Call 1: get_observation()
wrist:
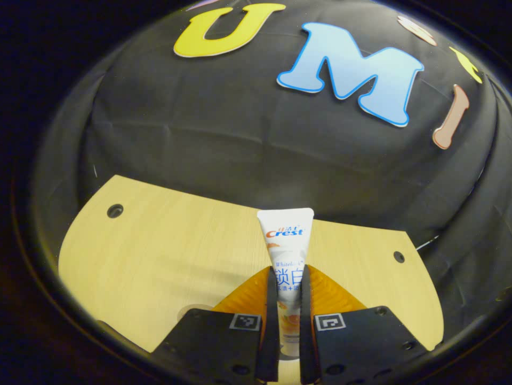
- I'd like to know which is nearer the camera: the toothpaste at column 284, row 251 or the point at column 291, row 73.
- The toothpaste at column 284, row 251
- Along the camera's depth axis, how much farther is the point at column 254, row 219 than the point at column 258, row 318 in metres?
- 0.439 m
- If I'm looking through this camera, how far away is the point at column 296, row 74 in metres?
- 0.328 m
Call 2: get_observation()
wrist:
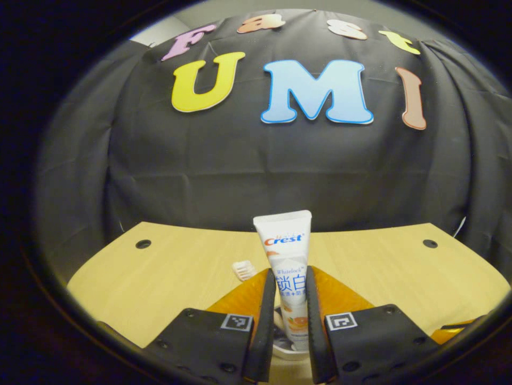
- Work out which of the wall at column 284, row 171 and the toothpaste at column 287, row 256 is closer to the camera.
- The toothpaste
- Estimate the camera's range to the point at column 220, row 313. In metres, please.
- 0.069 m
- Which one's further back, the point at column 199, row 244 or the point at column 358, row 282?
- The point at column 199, row 244
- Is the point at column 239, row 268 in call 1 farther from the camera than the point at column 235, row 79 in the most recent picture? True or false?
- False
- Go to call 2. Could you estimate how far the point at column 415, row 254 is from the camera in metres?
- 0.277 m
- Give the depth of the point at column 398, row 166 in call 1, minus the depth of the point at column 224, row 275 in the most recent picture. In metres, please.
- 0.054 m
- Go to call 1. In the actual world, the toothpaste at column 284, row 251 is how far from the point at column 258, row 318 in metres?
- 0.066 m
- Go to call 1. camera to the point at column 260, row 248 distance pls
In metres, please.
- 0.424 m
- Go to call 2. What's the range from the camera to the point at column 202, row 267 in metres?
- 0.383 m
